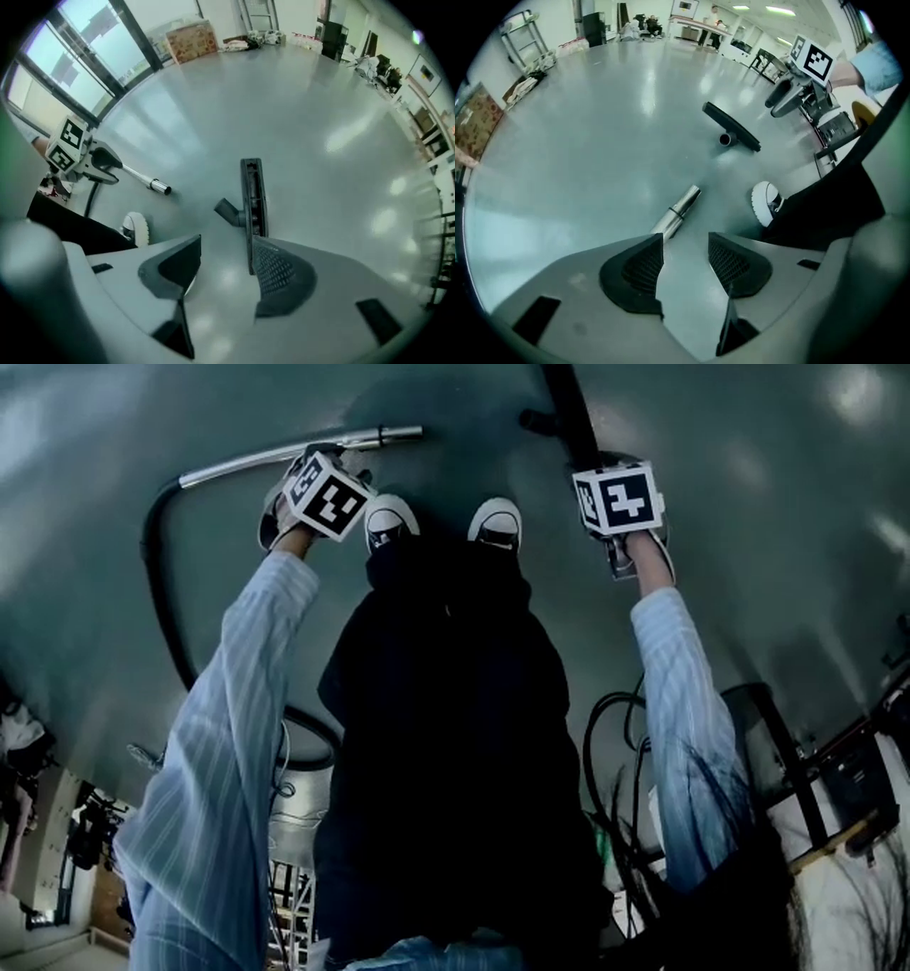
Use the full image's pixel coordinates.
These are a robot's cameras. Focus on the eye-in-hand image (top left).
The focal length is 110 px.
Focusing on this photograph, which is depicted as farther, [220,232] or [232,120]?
[232,120]

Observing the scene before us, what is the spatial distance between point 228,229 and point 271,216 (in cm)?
11.9

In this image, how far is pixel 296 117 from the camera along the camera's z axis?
331 mm

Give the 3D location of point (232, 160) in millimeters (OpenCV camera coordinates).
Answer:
(19, -72, 326)

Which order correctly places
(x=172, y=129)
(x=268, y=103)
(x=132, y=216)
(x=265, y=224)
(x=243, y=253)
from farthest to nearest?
(x=172, y=129) > (x=268, y=103) > (x=132, y=216) > (x=243, y=253) > (x=265, y=224)

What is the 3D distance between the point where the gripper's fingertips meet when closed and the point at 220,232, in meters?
0.186

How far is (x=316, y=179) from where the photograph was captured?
10.27 inches

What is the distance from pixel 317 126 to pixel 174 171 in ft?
1.822

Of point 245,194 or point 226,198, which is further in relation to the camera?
point 226,198

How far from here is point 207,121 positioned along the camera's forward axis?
15.73 inches

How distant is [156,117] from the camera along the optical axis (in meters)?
0.514

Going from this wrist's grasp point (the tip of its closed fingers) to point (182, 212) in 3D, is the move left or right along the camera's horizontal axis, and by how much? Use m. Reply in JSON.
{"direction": "left", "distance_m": 0.130}

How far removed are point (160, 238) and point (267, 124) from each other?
0.541 meters

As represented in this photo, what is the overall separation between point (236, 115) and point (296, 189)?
34.9cm

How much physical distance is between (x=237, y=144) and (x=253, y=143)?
0.053 m

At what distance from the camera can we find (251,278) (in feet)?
0.735

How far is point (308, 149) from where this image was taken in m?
0.290

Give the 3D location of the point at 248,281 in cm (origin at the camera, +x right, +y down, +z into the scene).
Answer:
(5.7, 25.4, 22.3)

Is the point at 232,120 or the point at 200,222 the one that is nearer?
the point at 200,222

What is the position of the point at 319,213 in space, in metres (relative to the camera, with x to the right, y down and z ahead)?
(0.252, 0.080, 0.234)

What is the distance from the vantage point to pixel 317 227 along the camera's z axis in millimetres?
226

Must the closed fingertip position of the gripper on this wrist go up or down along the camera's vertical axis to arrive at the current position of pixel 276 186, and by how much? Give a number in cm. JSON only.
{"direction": "up", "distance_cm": 4.7}

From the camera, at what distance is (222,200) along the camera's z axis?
0.878ft

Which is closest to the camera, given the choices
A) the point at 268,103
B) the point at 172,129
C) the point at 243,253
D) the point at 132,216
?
the point at 243,253

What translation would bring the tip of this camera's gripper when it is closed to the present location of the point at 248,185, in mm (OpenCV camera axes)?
(54, -49, 126)

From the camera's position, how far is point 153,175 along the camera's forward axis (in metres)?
0.376

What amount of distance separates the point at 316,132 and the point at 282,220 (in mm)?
337
